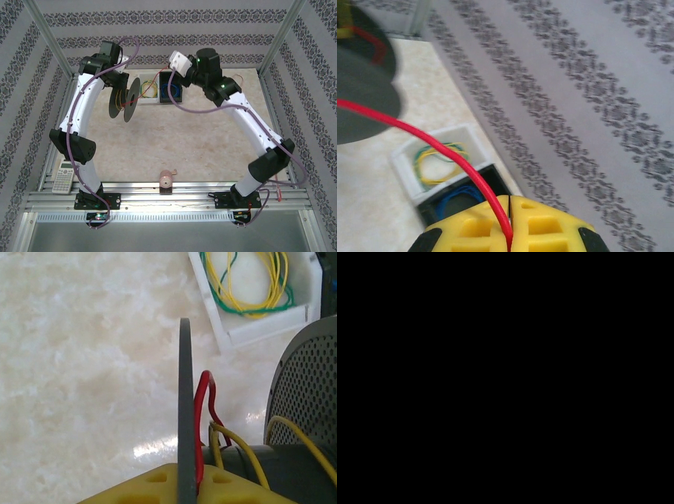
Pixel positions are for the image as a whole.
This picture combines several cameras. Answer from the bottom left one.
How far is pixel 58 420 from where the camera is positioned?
1.326 ft

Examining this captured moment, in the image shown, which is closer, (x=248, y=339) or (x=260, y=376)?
(x=248, y=339)

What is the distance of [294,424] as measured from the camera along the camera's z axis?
15.0 cm

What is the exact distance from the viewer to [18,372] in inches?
16.56

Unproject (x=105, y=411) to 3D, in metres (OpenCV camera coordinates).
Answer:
(-0.084, 0.045, 0.393)

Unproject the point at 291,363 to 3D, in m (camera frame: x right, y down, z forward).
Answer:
(0.067, -0.008, 0.155)

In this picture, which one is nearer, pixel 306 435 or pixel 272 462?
pixel 272 462

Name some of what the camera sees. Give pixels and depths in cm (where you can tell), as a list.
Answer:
- white bin (265,329): 32.8 cm
- yellow-green wire coil (277,268)

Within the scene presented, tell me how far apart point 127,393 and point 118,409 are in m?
0.025

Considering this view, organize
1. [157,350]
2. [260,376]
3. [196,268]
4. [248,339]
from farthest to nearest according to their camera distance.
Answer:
1. [157,350]
2. [260,376]
3. [248,339]
4. [196,268]

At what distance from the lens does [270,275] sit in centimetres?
35.5

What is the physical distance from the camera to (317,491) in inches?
4.18

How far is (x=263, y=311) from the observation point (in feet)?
1.102

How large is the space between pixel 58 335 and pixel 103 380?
0.092m

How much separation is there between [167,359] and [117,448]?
0.434 ft

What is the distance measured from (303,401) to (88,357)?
0.317 m

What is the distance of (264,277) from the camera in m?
0.365

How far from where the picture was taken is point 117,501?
0.234 ft
